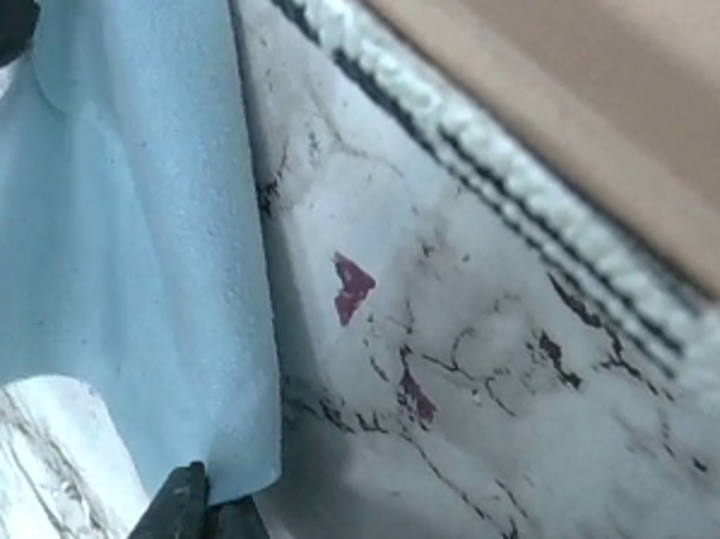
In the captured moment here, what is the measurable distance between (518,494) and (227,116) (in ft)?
0.20

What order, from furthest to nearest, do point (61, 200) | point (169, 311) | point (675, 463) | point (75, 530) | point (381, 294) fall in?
1. point (75, 530)
2. point (61, 200)
3. point (169, 311)
4. point (381, 294)
5. point (675, 463)

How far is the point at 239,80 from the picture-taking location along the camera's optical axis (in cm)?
13.2

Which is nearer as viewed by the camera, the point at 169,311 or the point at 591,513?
the point at 591,513

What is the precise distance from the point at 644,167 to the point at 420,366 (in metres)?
0.04

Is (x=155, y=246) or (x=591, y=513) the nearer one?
(x=591, y=513)

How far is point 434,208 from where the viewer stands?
0.367ft

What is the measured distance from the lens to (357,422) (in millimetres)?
130

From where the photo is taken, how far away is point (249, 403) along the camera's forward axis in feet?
0.44

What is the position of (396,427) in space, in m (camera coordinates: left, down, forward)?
(-0.005, 0.021, 0.124)

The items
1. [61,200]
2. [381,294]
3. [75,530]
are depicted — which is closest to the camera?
[381,294]

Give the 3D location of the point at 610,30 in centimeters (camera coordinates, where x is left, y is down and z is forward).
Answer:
(-2.3, -2.2, 9.2)

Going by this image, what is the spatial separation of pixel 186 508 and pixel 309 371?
27mm

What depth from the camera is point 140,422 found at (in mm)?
163

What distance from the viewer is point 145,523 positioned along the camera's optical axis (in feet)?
0.38

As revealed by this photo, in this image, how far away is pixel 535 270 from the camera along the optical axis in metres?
0.10

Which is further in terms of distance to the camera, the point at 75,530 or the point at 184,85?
the point at 75,530

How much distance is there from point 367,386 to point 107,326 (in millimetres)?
62

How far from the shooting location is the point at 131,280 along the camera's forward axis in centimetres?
15.9

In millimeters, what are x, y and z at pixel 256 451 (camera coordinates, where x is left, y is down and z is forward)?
(15, 27, 136)

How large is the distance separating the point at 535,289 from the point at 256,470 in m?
0.06

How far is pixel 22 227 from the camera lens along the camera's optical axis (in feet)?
0.54

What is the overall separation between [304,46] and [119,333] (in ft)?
0.23
